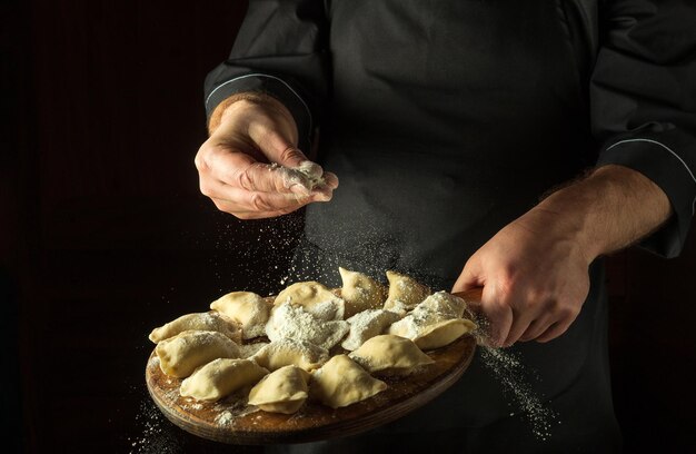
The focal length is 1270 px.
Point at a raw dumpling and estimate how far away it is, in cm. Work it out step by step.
Position in the image: (196, 326)
Opposite edges: (152, 329), (234, 325)
Size in pixels = √((234 − 152)² + (329 − 325)²) = 82 px
Physical size ≈ 7.3 cm
Depth = focal length × physical size ÷ size in pixels = 1270 × 7.3 ÷ 82 = 113.1 cm
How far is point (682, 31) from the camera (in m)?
1.284
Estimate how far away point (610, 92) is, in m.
1.290
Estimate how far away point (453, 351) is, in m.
1.077
